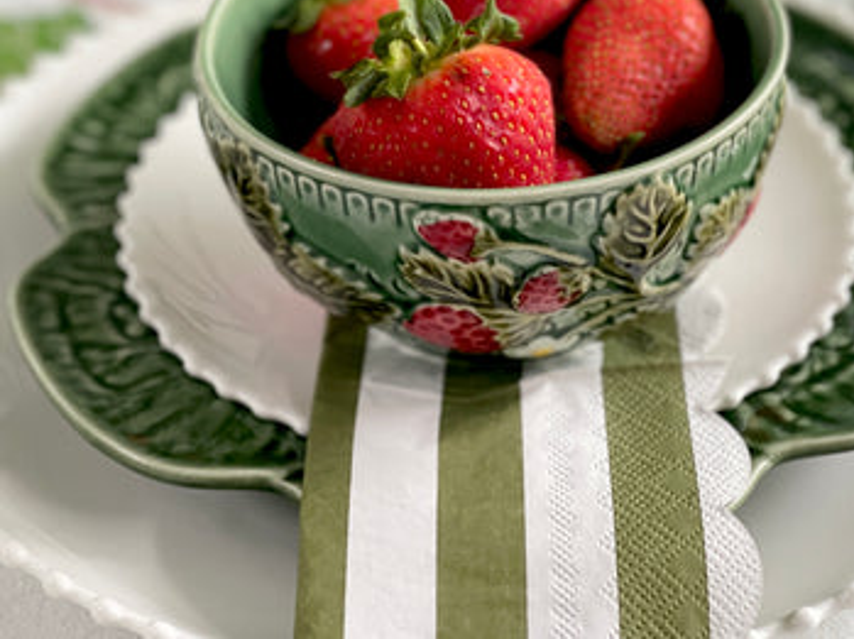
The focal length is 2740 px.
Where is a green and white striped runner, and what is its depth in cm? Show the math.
Position in the image: (519, 495)
Endpoints: (304, 485), (730, 500)
Span in the image = sqrt((730 - 304)^2 + (500 - 485)^2) = 426 px
Physical span: about 8.8 cm
Distance = focal length * physical span / span in the image = 2740 * 8.8 / 426 = 56.6 cm
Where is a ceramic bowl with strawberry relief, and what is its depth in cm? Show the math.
Position in the image: (485, 231)
Endpoints: (206, 138), (764, 167)
Span in the image = sqrt((764 - 206)^2 + (167 - 138)^2) = 559 px
Physical span: about 12.0 cm
Distance = focal length * physical span / span in the image = 2740 * 12.0 / 559 = 58.8 cm
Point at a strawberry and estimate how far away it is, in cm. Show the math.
Position in the image: (446, 104)
Endpoints: (346, 82), (554, 123)
Span in the image = sqrt((554 - 346)^2 + (123 - 82)^2) = 212 px
Physical span: about 4.6 cm
Distance = focal length * physical span / span in the image = 2740 * 4.6 / 212 = 59.5 cm
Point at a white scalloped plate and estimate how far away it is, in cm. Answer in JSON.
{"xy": [285, 324], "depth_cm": 63.2}
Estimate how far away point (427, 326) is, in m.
0.597
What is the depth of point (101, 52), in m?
0.737
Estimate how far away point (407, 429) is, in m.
0.591
